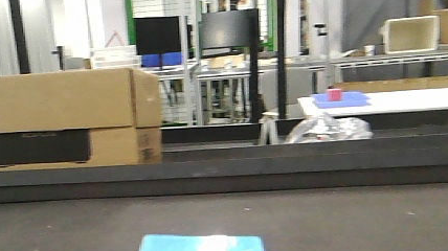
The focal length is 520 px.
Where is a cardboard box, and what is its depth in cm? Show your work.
Pixel: (79, 117)
Opposite edges: (48, 73), (53, 168)
Apparent size = sqrt((53 - 48)^2 + (168 - 73)^2) = 95 px
Real size ≈ 21.0 cm
Distance = focal length * real size / apparent size = 520 * 21.0 / 95 = 114.9 cm
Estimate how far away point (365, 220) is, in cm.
90.6
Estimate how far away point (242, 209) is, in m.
1.016
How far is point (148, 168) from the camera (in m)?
1.122
